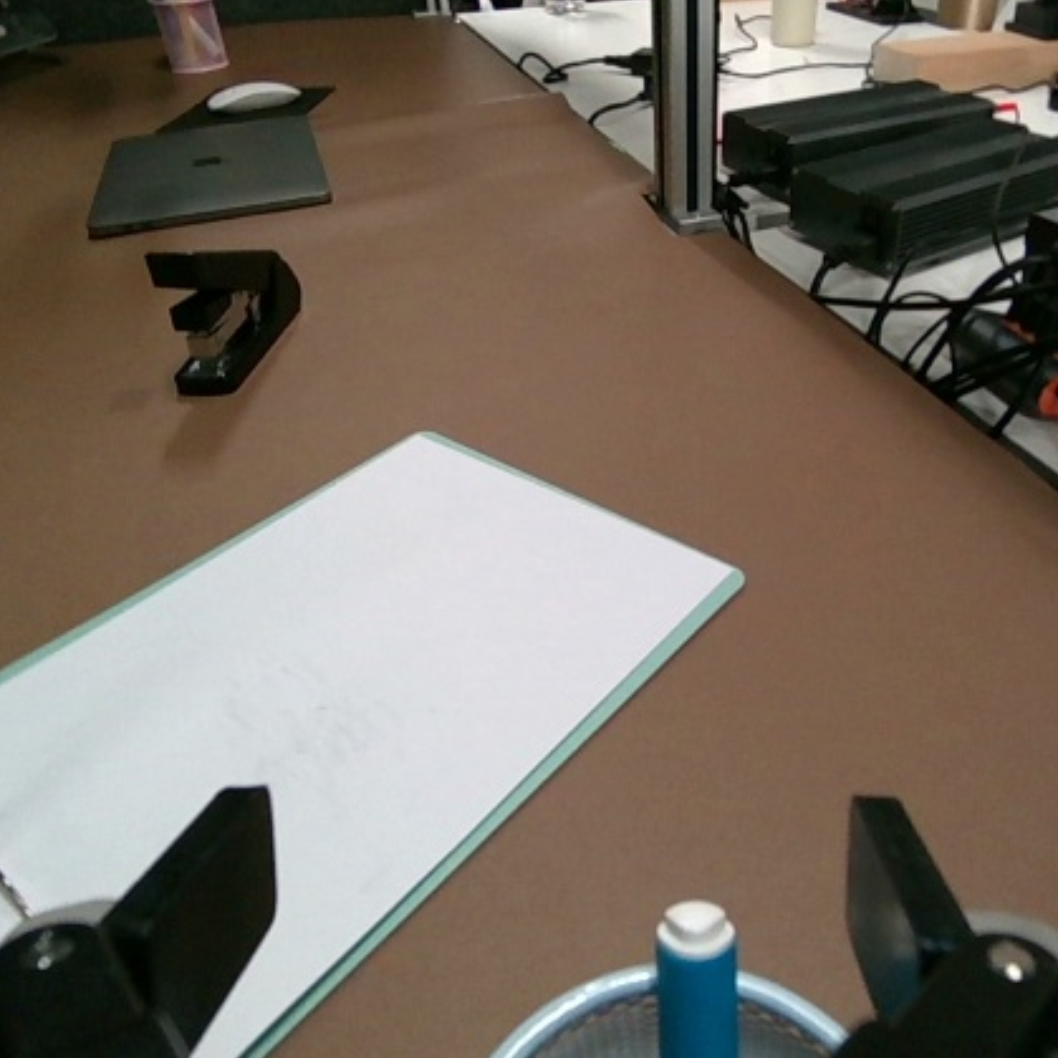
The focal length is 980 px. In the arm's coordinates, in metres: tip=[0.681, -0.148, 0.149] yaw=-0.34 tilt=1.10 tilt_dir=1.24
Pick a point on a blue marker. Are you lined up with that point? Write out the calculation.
Blue marker: pixel (698, 993)
Going straight down, the gripper lands at: (594, 1016)
Offset right in the image ≈ 0.021 m
Offset up in the image ≈ -0.002 m
Image right, in the arm's axes = (cos(yaw), sin(yaw)) = (cos(-0.34), sin(-0.34)) = (0.943, -0.333)
Image up, in the arm's axes = (-sin(yaw), cos(yaw)) = (0.333, 0.943)
Move = offset right × image right + offset up × image up = 0.021 × (0.943, -0.333) + (-0.002) × (0.333, 0.943) = (0.019, -0.009) m
New position = tip + move = (0.681, -0.148) + (0.019, -0.009) = (0.700, -0.157) m
Distance to move = √(0.019² + (-0.009)²) = 0.021 m
Lined up (within 0.02 m)? 0.021 ≥ 0.02, so no
